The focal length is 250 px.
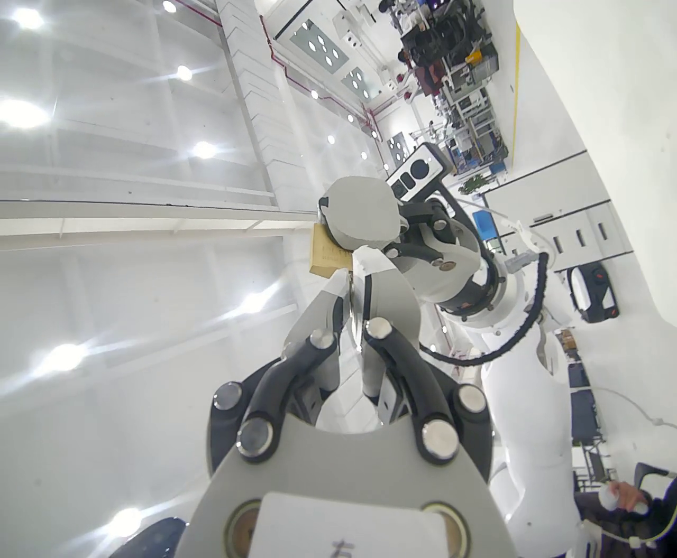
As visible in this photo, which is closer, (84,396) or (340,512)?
(340,512)

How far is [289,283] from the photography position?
351.8 centimetres

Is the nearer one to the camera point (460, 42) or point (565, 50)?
point (565, 50)

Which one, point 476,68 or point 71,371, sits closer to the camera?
point 71,371

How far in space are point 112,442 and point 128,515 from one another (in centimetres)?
58.9

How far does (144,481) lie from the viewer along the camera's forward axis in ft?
5.956

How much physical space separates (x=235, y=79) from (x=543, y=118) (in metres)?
4.246

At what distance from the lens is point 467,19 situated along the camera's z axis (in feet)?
10.428

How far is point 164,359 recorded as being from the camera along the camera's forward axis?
2186mm

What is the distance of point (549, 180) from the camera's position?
1.782 meters

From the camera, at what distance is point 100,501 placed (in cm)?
157.4

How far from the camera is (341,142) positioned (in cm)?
566.1

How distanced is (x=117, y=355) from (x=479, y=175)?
22.224 feet

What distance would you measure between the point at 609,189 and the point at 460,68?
4.547 meters

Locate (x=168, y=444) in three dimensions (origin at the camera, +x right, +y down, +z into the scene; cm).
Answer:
(-146.7, 154.6, 202.0)

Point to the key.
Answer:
(351, 306)

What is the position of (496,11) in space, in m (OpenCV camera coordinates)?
(1.752, -2.818, 2.577)

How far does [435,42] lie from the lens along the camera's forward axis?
3475 millimetres
